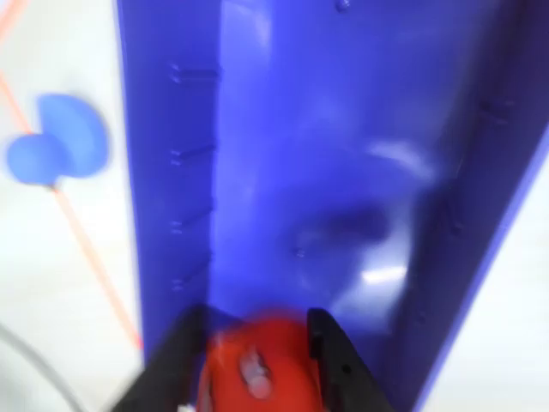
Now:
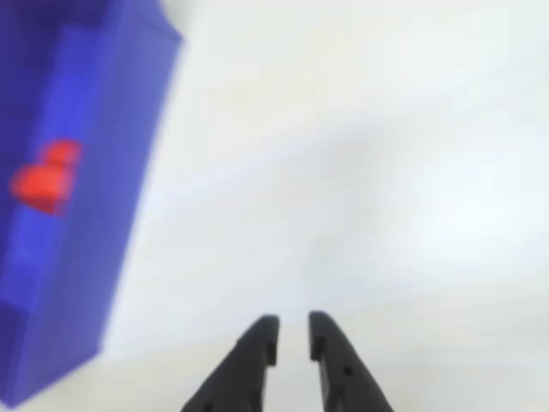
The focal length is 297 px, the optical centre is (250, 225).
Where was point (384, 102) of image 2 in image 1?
out of view
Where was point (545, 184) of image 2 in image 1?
out of view
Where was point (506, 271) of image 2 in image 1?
out of view
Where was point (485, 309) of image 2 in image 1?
out of view
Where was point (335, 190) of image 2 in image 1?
out of view
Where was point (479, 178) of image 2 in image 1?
out of view
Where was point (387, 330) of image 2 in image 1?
out of view
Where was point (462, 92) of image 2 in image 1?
out of view
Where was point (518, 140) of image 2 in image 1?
out of view
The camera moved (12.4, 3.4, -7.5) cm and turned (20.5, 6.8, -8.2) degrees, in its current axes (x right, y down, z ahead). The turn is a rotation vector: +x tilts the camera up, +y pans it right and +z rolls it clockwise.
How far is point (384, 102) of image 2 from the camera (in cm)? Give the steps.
Same point in image 1: out of view, so can't triangulate
Estimated depth ≈ 17.9 cm
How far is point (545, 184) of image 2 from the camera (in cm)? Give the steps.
Same point in image 1: out of view, so can't triangulate
Estimated depth ≈ 14.3 cm
